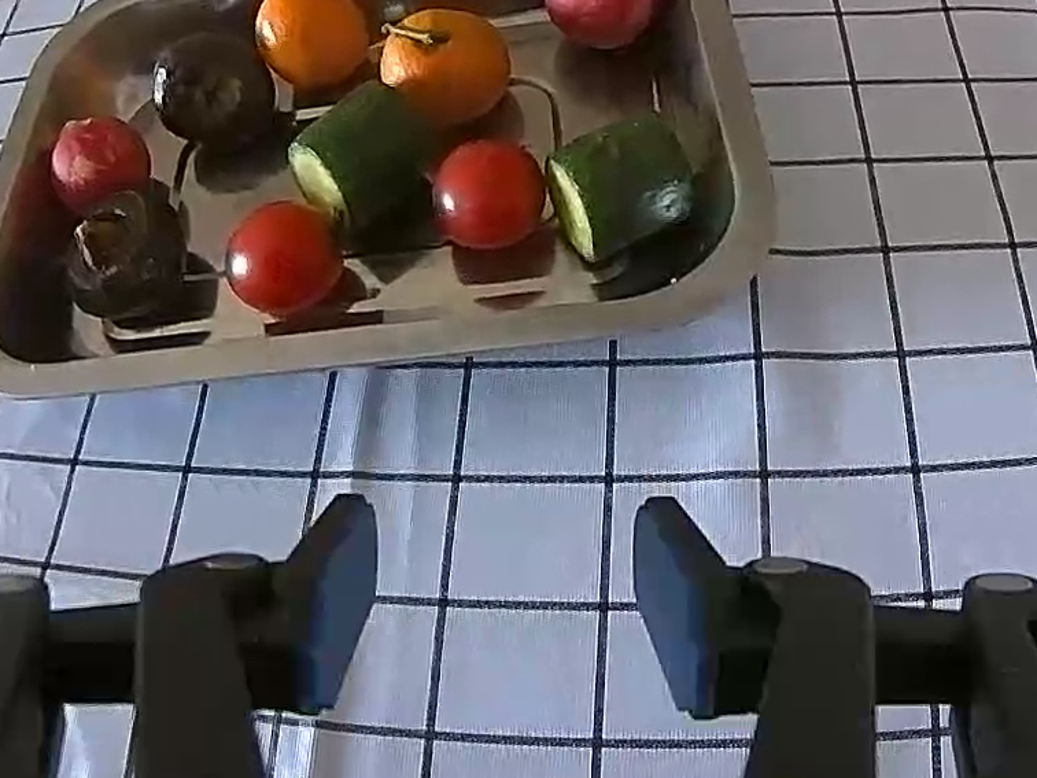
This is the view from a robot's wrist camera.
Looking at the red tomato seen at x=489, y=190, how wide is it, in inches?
About 1.3 inches.

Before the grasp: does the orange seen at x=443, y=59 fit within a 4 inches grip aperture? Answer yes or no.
Yes.

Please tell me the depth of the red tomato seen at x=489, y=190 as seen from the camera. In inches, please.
About 11.8 inches.

